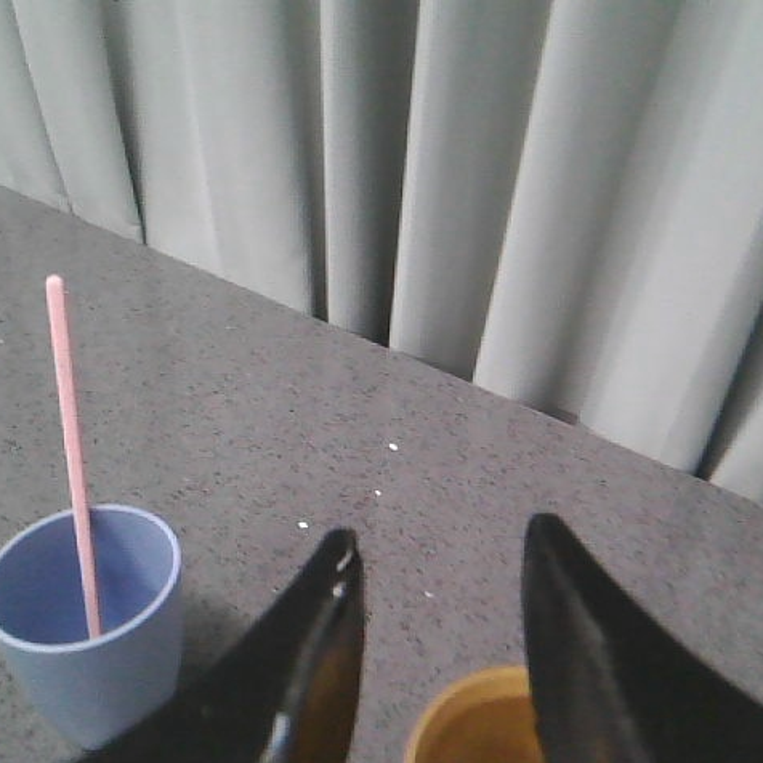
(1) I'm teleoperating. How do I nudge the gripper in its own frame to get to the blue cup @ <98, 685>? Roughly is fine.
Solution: Left: 14 cm, down: 17 cm, forward: 16 cm
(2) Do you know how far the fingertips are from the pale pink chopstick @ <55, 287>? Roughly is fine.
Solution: 27 cm
